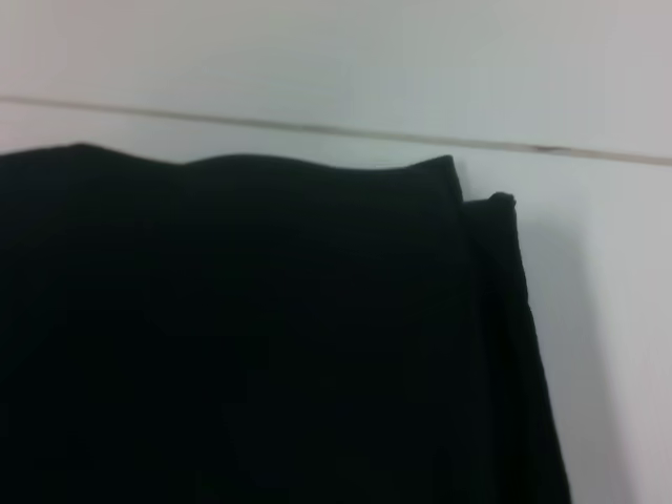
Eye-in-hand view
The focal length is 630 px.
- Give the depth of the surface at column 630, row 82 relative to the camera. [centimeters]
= 30.2
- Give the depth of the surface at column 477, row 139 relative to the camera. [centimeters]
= 29.7
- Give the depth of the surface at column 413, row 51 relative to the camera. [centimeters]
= 33.2
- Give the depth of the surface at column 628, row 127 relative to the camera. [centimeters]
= 28.9
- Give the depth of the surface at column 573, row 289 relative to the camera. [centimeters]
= 25.3
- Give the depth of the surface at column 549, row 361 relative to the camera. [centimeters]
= 23.9
